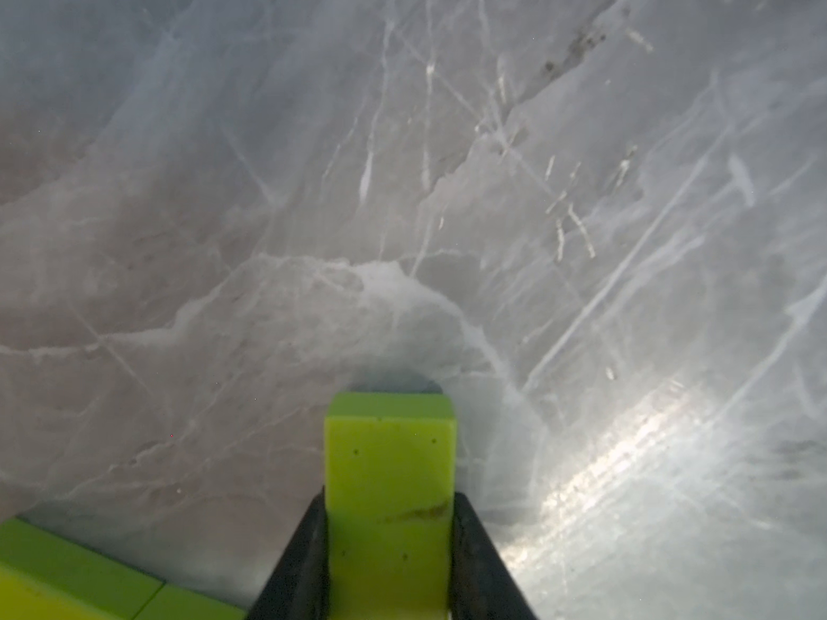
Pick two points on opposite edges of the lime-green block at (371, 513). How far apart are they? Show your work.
Physical size ≈ 2.9 cm
Edges: (327, 513), (452, 513)
Size in the image = 452 − 327 = 125 px
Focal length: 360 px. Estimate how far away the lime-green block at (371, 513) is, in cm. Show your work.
Distance = focal length × physical size / size in the image = 360 × 2.9 / 125 = 8.4 cm
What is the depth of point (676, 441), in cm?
8.5
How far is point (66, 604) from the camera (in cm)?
10.2
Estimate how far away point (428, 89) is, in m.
0.085
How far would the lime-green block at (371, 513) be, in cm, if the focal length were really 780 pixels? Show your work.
Distance = focal length × physical size / size in the image = 780 × 2.9 / 125 = 18.1 cm
